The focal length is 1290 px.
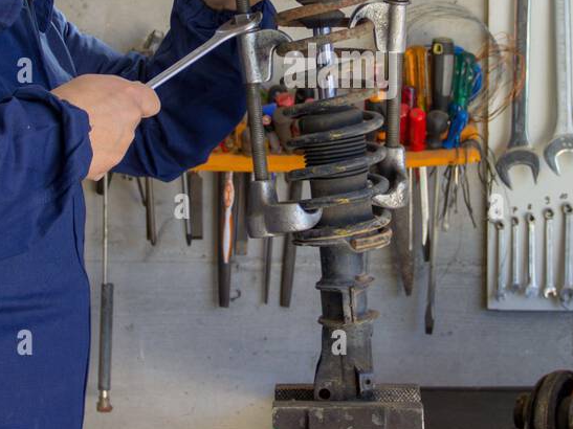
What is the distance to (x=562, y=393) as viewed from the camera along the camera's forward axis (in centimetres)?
222

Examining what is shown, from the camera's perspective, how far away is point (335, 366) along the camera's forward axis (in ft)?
5.45

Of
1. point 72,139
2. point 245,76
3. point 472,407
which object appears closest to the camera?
point 72,139

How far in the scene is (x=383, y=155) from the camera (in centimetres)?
159

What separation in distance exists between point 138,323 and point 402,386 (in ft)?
4.56

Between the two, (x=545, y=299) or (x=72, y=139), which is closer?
(x=72, y=139)

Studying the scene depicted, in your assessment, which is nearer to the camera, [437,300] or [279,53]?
[279,53]

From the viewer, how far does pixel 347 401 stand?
1.65 meters

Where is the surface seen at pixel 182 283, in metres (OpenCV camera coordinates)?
(-0.24, 0.16, 3.00)

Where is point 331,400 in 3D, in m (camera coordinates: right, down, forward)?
(0.06, 0.23, 1.65)

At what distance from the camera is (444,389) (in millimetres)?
2840

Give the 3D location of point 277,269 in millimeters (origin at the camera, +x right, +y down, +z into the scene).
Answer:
(-21, 125, 2981)

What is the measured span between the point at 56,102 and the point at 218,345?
179 centimetres

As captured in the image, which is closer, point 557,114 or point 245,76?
point 245,76

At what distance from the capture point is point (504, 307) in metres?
2.89

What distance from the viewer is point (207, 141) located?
1786 mm

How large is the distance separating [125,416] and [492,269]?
0.92m

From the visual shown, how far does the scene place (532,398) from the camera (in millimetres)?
2220

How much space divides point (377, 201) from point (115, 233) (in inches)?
58.8

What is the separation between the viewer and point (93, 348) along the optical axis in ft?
9.93

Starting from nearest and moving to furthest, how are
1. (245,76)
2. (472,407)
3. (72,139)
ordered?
1. (72,139)
2. (245,76)
3. (472,407)

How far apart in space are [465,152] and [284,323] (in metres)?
0.62

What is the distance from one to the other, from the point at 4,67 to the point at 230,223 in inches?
55.1
